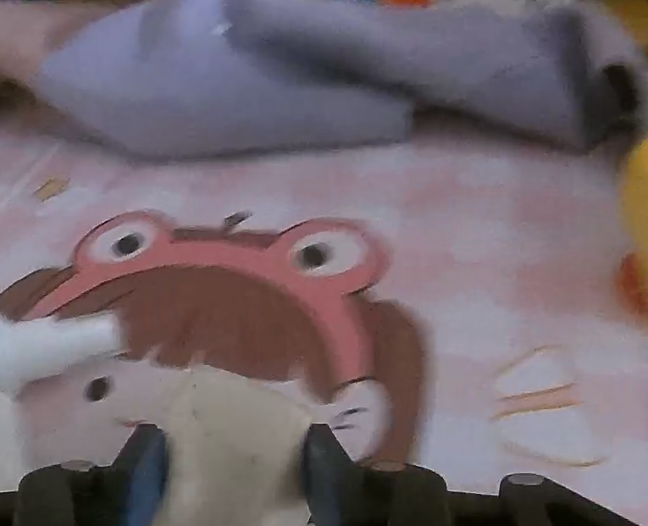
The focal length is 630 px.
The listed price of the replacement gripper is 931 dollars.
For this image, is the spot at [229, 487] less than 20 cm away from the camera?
yes
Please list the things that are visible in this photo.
The photo shows dark gripper jaws, a beige cloth-like item, a white object at the left, a grayish-purple fabric item, a yellow object at the right edge, and a pink and white patterned surface with a cartoon print.
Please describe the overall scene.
A gripper with dark jaws is positioned over a pink and white surface printed with a cartoon character that has brown hair and a pink headband with eyes on it. A pale beige, cloth-like item is between the jaws, and a grayish-purple piece of fabric lies across the top of the view. Parts of a white object and a yellow object appear at the left and right edges.
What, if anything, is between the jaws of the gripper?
A pale beige, cloth-like item.
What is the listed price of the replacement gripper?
The listed price of the replacement gripper is 931 dollars.
